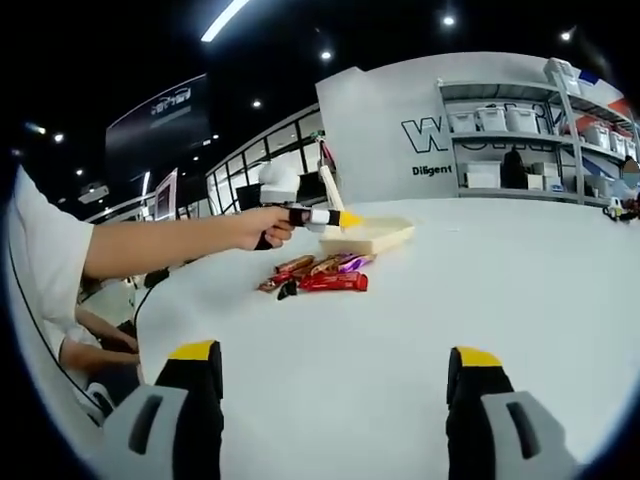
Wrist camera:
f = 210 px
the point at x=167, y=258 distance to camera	9.0 in.
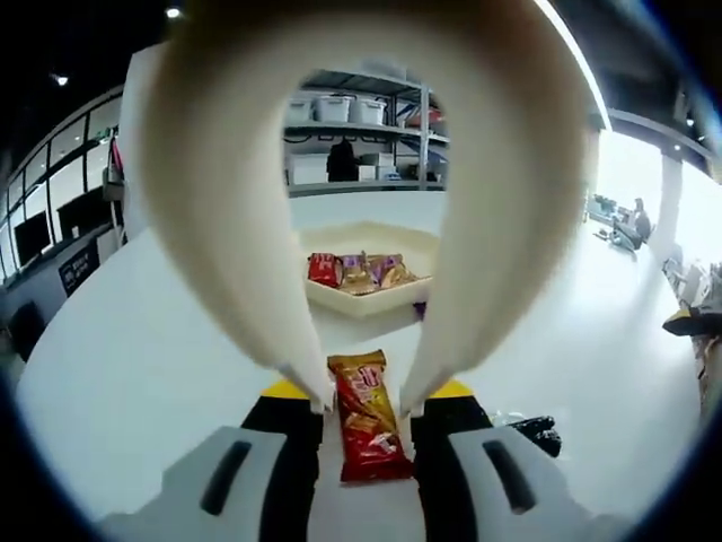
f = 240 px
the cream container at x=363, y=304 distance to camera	7.2 in.
